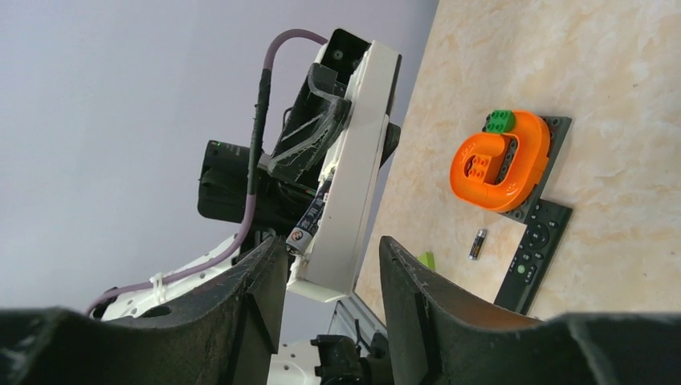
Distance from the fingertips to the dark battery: 17 millimeters.
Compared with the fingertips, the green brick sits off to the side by 209 millimeters to the right.
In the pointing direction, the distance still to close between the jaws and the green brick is 277 millimeters.
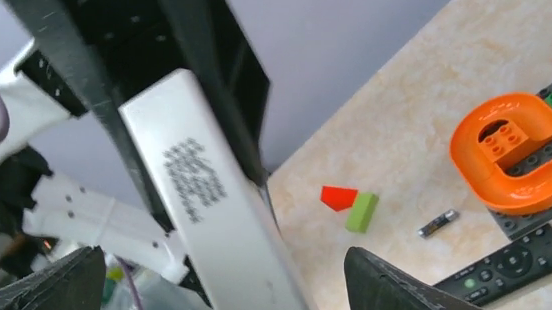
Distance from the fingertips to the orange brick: 382 millimeters.
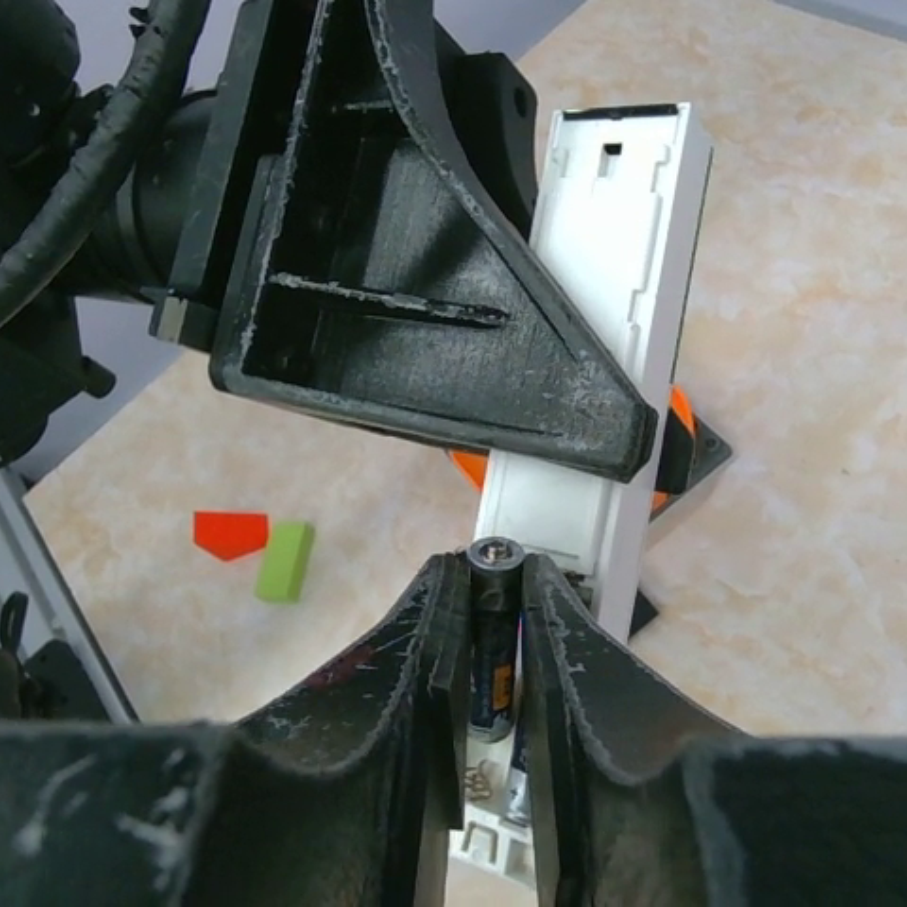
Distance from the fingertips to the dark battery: 15 millimeters.
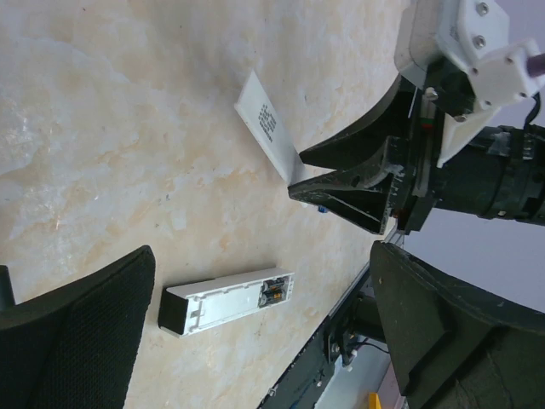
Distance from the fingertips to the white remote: 133 millimeters.
